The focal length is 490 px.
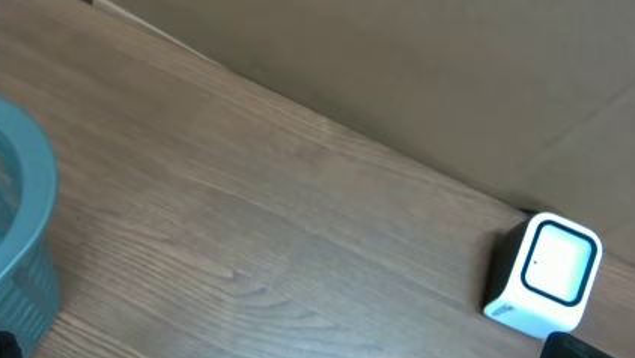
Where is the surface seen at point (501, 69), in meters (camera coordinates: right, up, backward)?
(0.191, 0.114, -0.533)

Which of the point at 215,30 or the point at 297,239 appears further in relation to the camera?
the point at 215,30

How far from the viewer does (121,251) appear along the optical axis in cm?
52.6

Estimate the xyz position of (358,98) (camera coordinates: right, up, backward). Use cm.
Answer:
(5.2, 10.5, -65.1)

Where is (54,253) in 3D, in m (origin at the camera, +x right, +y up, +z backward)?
(-0.287, -0.081, -0.506)

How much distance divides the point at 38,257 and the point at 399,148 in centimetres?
48.6

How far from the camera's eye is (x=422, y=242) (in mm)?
627

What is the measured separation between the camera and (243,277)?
1.799 ft

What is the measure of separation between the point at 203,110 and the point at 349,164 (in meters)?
0.205

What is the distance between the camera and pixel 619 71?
0.485m

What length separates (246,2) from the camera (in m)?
0.600

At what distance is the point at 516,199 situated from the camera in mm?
684

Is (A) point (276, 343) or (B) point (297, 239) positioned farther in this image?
(B) point (297, 239)

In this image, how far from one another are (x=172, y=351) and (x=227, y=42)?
406 mm

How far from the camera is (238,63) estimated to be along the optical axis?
691mm

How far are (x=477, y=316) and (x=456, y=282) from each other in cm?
4.6

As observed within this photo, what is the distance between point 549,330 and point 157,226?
1.522 feet

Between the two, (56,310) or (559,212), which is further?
(559,212)

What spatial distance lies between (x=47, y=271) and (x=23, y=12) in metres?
0.446

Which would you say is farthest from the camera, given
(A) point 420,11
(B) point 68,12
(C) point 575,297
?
(B) point 68,12

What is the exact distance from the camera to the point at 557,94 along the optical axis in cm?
53.0

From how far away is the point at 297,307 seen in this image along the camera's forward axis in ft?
1.801

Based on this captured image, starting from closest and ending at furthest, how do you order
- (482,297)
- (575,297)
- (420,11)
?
(420,11) → (575,297) → (482,297)
